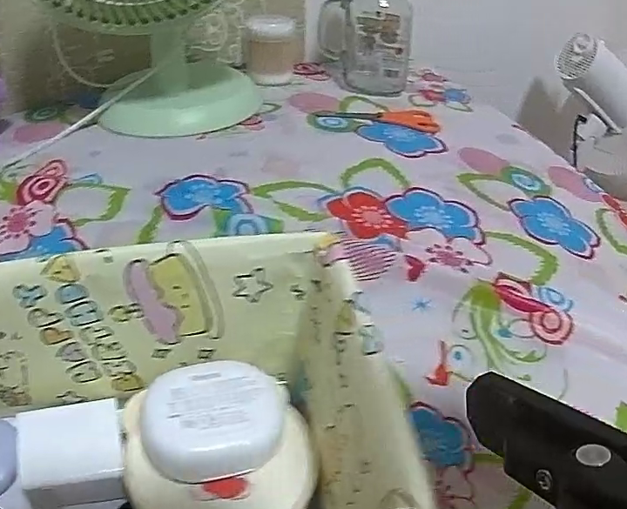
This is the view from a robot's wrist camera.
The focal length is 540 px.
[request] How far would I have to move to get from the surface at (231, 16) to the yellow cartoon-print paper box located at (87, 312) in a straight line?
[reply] Around 52.7 cm
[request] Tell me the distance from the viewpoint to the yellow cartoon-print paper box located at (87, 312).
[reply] Around 19.3 cm
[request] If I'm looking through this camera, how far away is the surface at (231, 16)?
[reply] Around 61.4 cm
